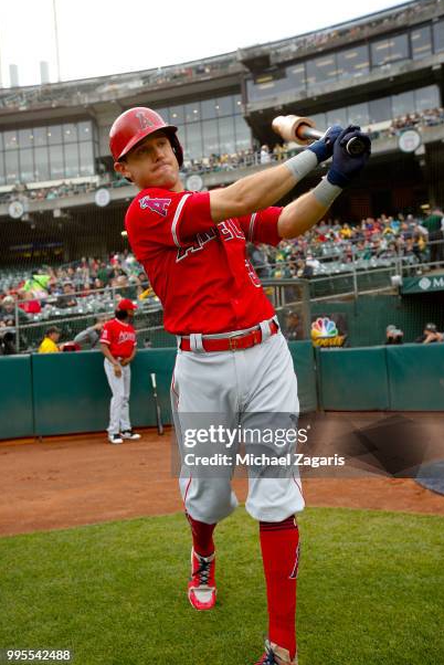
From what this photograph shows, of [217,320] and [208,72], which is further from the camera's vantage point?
[208,72]

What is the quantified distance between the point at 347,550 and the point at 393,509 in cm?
107

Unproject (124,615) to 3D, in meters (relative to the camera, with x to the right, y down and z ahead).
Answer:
(-0.44, 1.28, 2.64)

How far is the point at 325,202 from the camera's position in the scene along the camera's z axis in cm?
208

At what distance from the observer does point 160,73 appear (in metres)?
29.7

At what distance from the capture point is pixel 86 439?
29.5ft

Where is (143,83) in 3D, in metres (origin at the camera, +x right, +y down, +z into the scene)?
(-4.01, -12.64, 29.62)

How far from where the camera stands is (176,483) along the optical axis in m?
5.54

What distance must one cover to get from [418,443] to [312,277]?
683 centimetres

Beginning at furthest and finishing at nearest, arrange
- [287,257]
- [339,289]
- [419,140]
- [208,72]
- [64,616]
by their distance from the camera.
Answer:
[208,72] → [419,140] → [287,257] → [339,289] → [64,616]

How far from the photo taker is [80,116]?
31811 mm

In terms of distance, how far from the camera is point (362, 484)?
17.0ft

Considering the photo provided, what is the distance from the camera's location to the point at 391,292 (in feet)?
44.9

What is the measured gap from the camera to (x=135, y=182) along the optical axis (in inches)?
99.1

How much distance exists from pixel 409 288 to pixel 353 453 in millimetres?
7985

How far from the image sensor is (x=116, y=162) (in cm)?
256

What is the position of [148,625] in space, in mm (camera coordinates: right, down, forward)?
(-320, 1279, 2546)

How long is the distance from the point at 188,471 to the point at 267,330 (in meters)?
0.72

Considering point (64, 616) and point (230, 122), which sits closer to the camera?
point (64, 616)

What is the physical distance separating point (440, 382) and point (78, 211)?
23.0 m

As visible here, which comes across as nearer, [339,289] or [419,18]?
[339,289]

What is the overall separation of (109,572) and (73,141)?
3241 centimetres

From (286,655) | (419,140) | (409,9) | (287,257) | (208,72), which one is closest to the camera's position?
(286,655)
